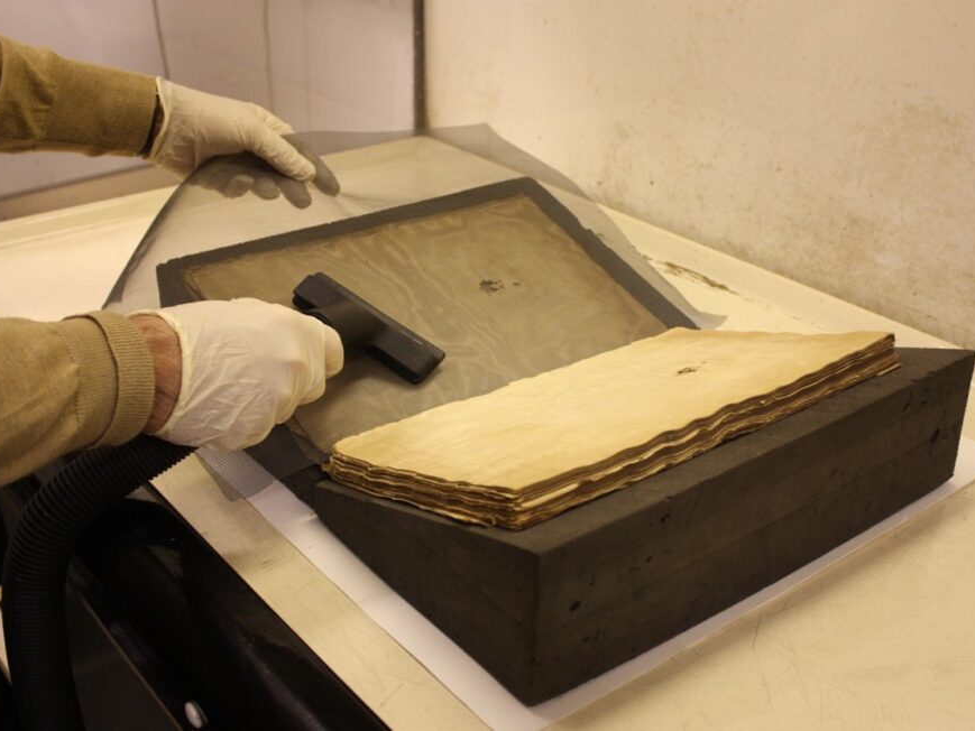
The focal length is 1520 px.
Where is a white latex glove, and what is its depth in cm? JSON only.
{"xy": [245, 370], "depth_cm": 97.0}
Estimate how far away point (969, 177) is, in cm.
122.5
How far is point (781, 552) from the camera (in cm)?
97.8
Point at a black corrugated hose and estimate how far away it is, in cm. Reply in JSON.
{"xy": [52, 566], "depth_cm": 96.6}
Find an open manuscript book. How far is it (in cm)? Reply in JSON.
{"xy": [603, 420], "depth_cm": 96.3}
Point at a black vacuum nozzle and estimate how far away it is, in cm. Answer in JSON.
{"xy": [366, 327], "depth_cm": 109.2}
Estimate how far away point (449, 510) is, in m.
0.901
